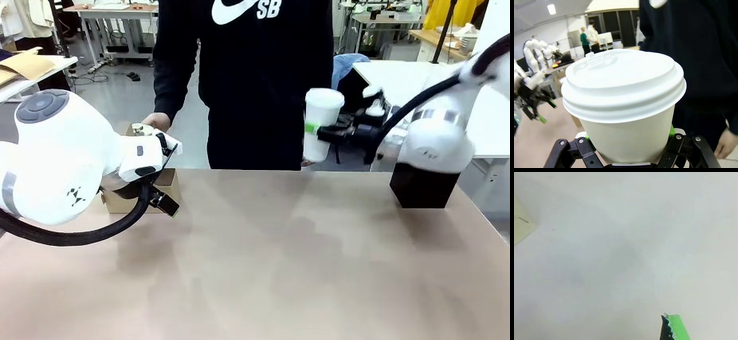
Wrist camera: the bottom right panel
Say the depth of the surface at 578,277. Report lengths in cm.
23.8 cm
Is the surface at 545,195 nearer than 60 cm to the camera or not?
yes
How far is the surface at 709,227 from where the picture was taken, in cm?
24.4 cm
